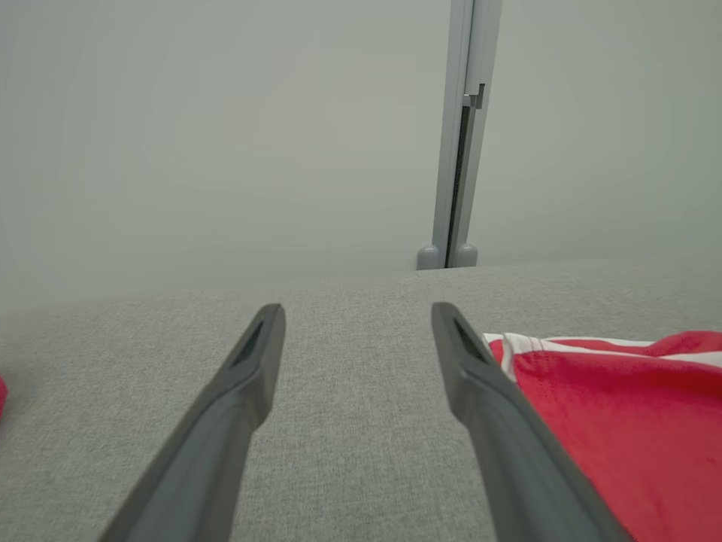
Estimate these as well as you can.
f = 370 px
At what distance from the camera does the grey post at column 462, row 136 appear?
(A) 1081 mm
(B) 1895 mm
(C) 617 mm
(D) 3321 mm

C

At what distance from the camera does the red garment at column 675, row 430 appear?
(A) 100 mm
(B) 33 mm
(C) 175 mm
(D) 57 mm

C

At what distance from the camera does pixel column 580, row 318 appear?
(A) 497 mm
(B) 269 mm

B

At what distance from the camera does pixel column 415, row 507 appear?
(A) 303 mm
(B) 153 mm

B

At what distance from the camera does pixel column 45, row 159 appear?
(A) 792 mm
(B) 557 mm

B

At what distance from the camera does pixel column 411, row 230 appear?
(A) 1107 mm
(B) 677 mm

B

